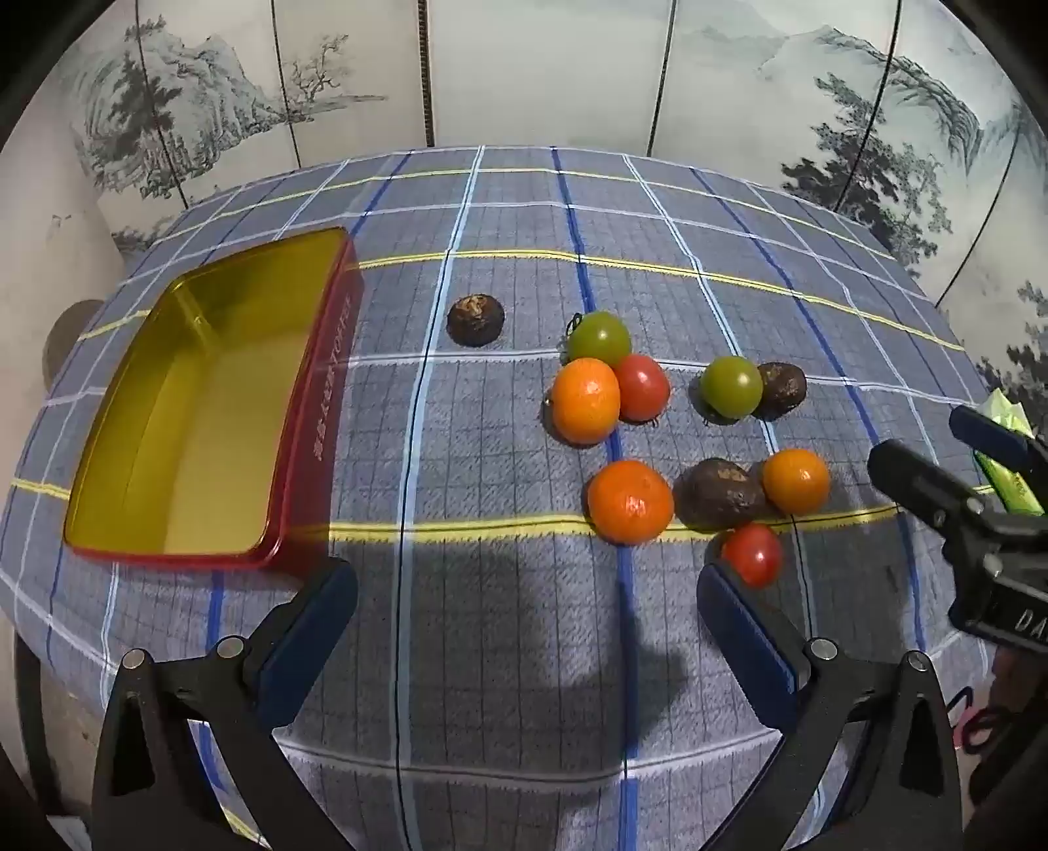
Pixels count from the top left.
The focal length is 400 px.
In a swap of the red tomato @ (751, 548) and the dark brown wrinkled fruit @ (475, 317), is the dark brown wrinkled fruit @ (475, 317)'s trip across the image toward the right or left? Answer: right
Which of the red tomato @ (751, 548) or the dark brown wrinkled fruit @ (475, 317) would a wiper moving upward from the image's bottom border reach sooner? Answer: the red tomato
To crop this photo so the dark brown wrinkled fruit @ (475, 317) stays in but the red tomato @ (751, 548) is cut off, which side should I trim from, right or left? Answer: right
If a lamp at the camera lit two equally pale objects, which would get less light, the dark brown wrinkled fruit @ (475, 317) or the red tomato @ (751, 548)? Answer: the dark brown wrinkled fruit
